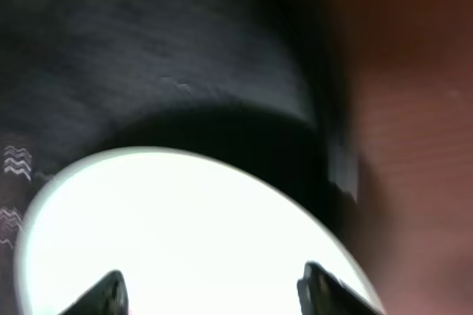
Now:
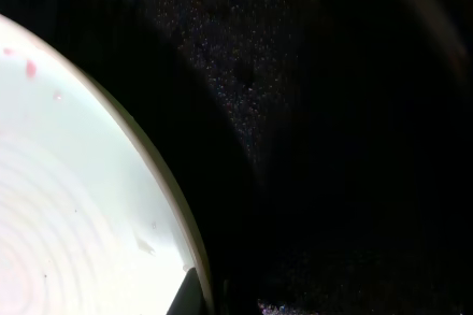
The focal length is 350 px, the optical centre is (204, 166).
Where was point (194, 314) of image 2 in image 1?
on the gripper
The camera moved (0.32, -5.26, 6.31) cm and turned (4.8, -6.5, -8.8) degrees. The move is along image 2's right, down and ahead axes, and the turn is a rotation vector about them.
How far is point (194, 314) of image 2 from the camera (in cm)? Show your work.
Match in image 1: it moves with the camera, so can't triangulate
Depth: about 6.8 cm
